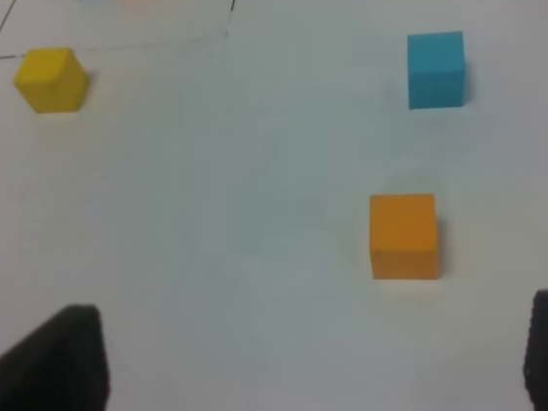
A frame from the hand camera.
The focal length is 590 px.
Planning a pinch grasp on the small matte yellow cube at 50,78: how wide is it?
5.8 cm
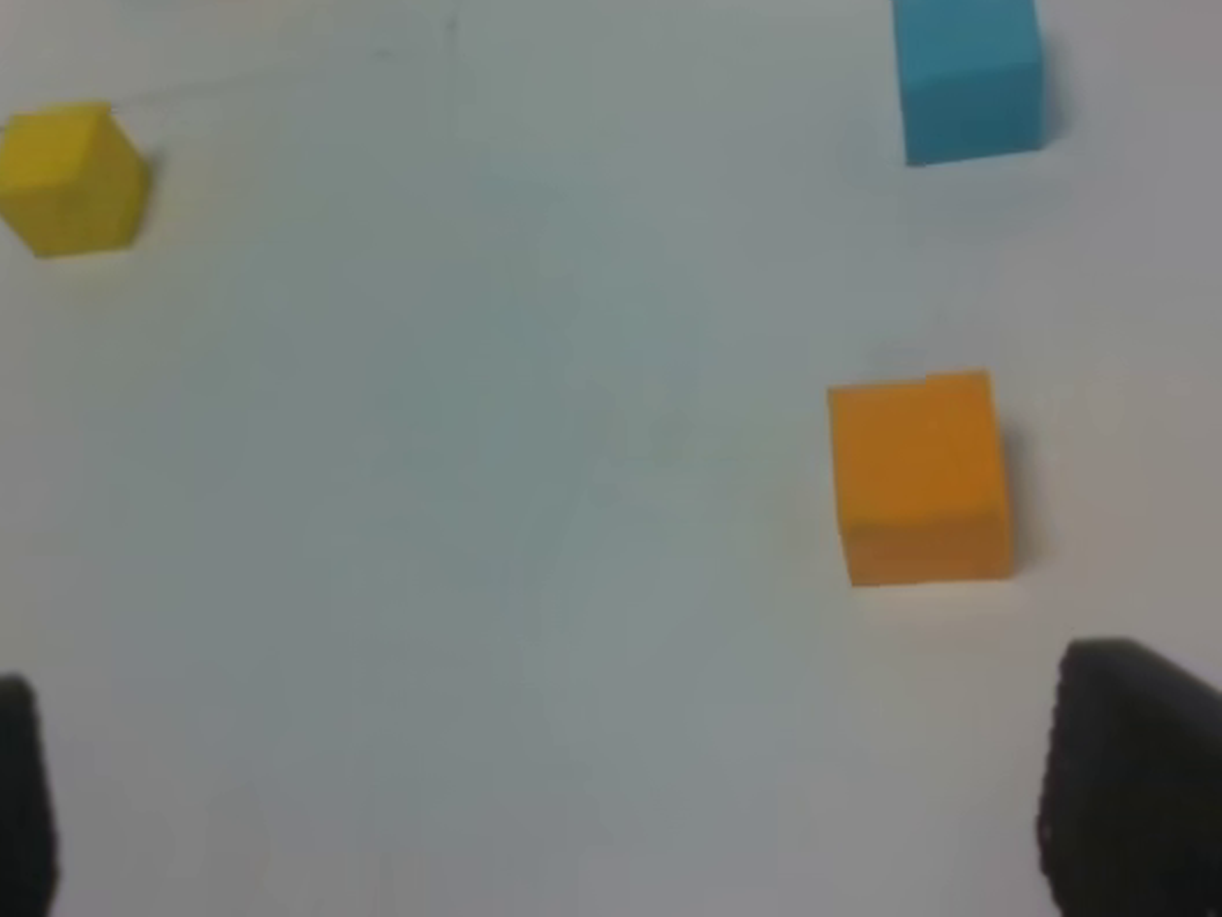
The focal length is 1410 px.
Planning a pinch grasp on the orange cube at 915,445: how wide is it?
3.9 cm
